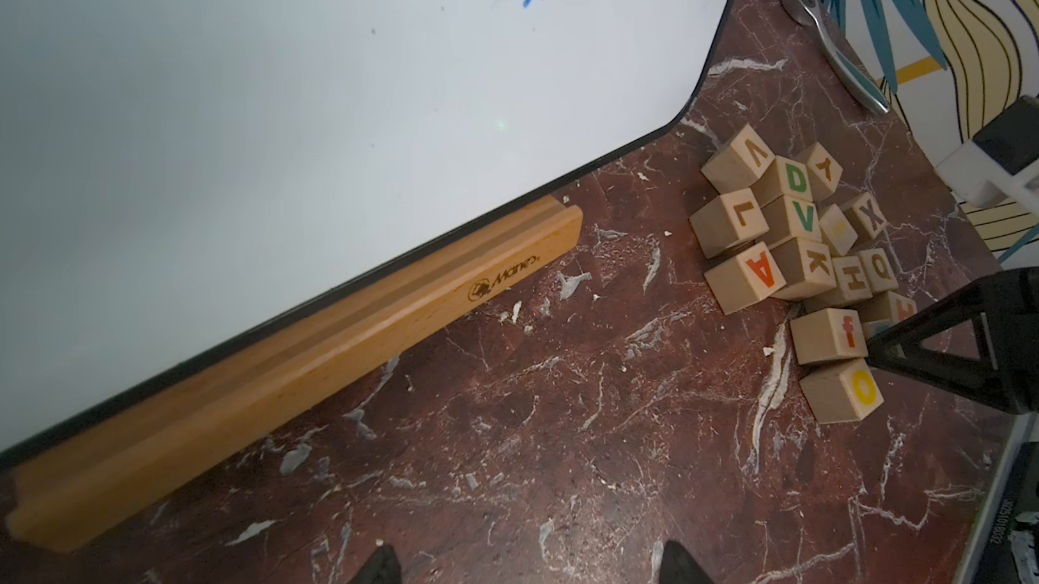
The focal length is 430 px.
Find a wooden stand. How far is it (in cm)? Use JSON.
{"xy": [139, 455], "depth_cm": 11.3}
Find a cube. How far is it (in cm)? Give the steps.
Position in the image: (744, 280)
Endpoints: (733, 256), (757, 301)
Size in the image = √((757 - 733)² + (301 - 256)²) = 51 px
True size ≈ 3.0 cm
Depth = focal length × true size / size in the image = 430 × 3.0 / 51 = 25.3 cm
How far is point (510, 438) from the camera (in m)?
0.21
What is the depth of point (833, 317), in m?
0.28
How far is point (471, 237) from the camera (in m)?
0.17
